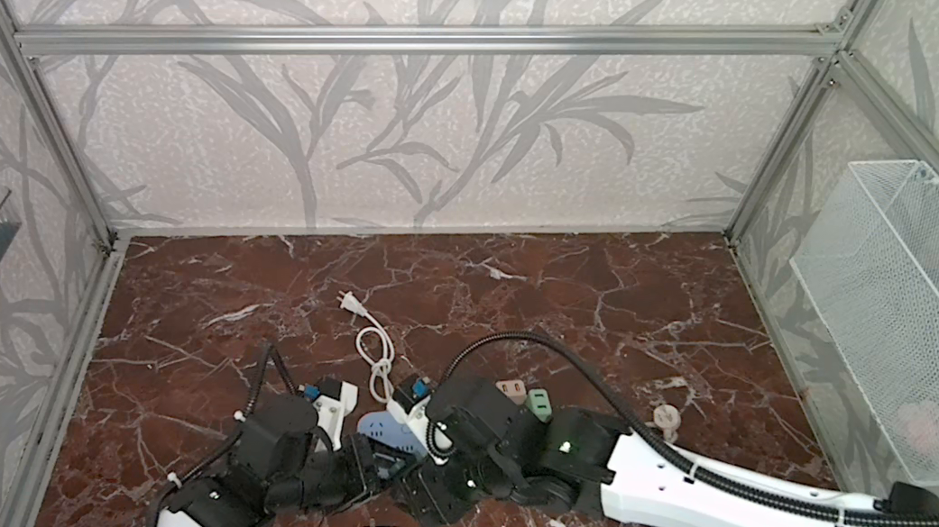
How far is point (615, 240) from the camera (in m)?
1.238
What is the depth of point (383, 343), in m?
1.074
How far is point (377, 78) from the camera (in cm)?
104.5
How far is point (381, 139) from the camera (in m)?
1.133
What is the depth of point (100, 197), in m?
1.207
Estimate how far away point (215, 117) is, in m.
1.092
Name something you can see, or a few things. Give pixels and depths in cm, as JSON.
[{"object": "aluminium frame", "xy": [31, 44], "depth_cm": 95.5}, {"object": "white power strip cable", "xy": [375, 344], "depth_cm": 107.8}]
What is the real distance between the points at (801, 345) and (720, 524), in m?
0.769
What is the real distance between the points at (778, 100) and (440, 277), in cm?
61.9
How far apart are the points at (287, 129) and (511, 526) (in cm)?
71.2
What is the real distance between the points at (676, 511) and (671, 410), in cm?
50.5
